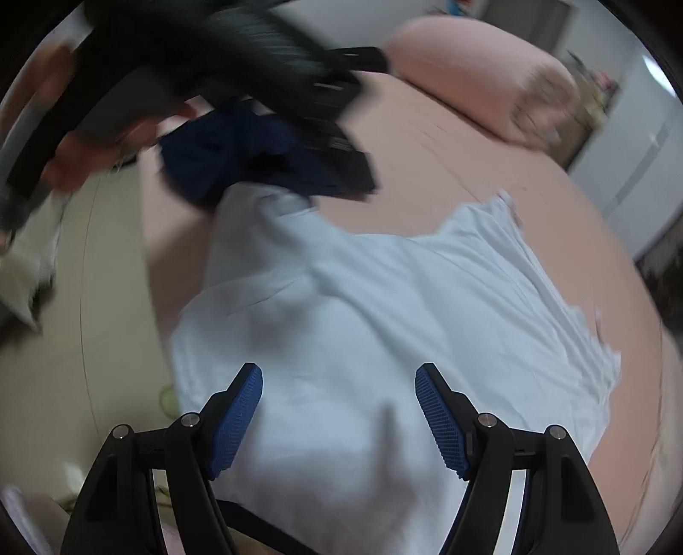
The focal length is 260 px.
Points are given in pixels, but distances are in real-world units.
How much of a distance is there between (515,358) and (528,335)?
3.8 cm

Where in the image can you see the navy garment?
(221, 157)

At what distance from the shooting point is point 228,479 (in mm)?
114

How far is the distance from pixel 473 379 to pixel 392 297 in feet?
0.29

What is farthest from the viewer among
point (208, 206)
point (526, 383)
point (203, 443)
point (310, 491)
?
point (208, 206)

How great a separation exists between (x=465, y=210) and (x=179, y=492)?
34.8cm

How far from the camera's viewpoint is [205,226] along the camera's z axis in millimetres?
230

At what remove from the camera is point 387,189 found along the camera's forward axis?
0.28 metres

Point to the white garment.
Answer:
(383, 307)

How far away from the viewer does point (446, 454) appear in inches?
2.97

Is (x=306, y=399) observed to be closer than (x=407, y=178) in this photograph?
Yes

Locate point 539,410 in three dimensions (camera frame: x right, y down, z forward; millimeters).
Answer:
(180, 103, 172)

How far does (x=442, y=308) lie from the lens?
20.1cm

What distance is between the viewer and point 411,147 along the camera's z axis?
356 mm

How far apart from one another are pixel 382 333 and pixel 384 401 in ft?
0.15

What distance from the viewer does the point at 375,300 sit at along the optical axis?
0.19 meters

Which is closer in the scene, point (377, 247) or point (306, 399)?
point (306, 399)

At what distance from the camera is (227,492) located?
110mm

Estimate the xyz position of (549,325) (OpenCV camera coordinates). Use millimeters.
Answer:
(230, 31, 221)
